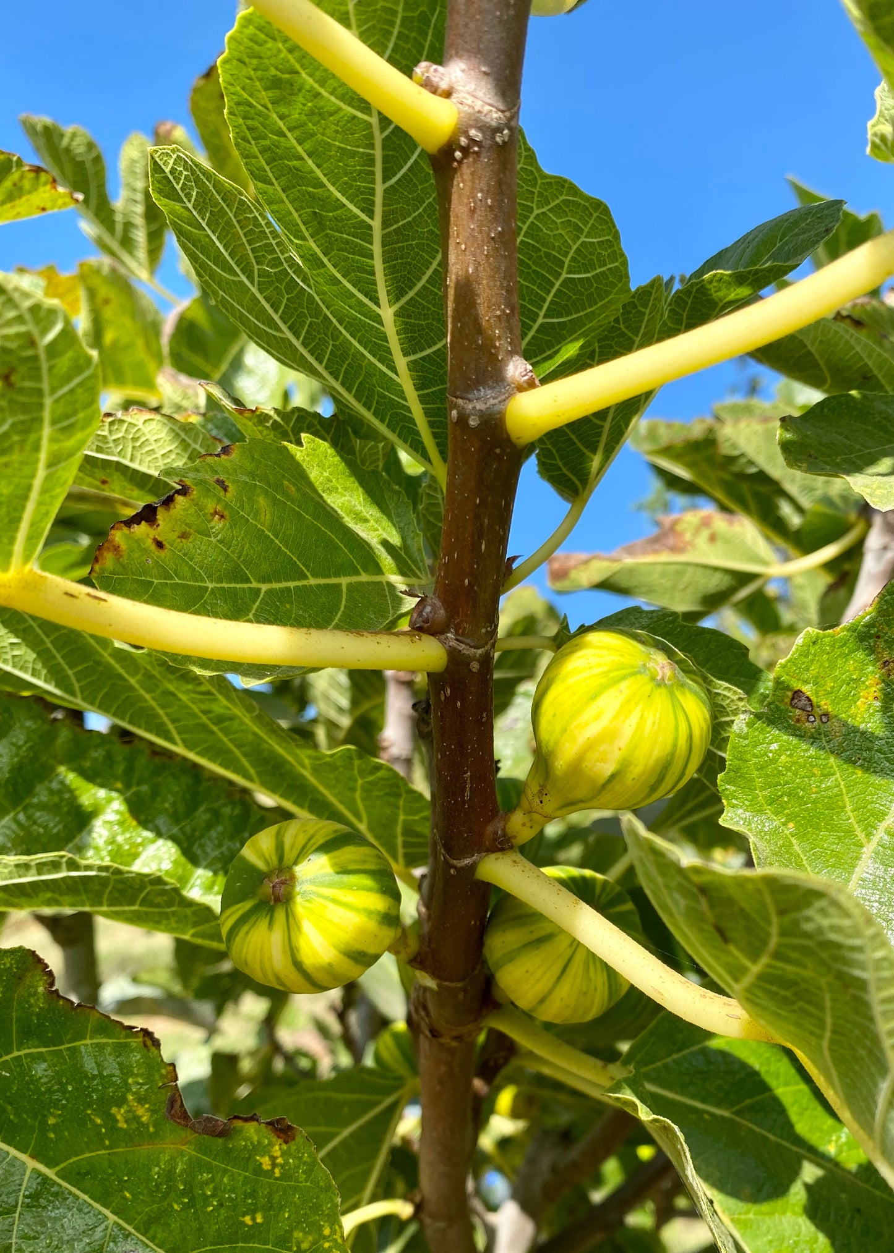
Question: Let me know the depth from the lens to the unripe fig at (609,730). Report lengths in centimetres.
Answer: Around 34.1 centimeters.

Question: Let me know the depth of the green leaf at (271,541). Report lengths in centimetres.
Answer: Around 37.5 centimeters.

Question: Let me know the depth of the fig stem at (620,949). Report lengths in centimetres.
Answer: Around 33.2 centimeters.

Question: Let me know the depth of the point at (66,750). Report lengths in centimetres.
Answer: Around 45.3 centimeters.

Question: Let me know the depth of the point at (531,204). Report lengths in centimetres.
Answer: Around 37.1 centimeters.

